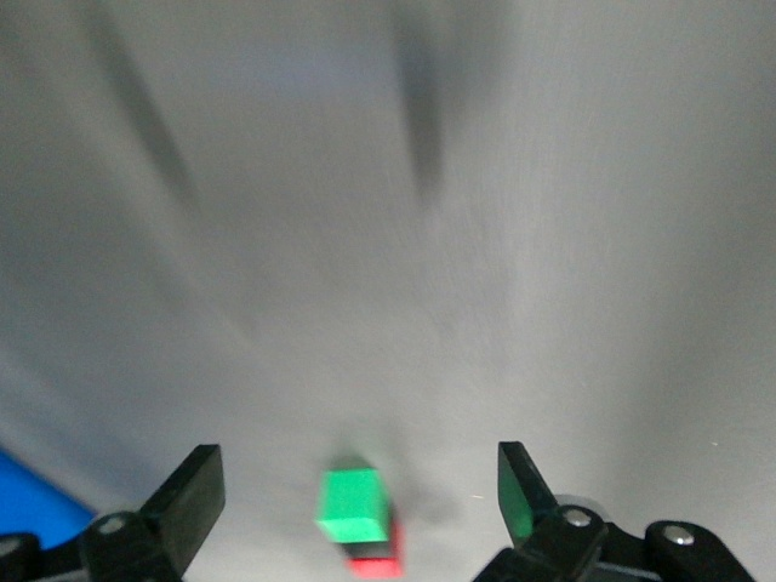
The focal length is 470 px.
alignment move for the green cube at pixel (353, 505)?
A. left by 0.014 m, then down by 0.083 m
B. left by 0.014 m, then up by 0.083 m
A. left by 0.014 m, then down by 0.083 m

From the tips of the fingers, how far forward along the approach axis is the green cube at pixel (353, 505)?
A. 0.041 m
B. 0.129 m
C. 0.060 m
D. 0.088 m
B. 0.129 m

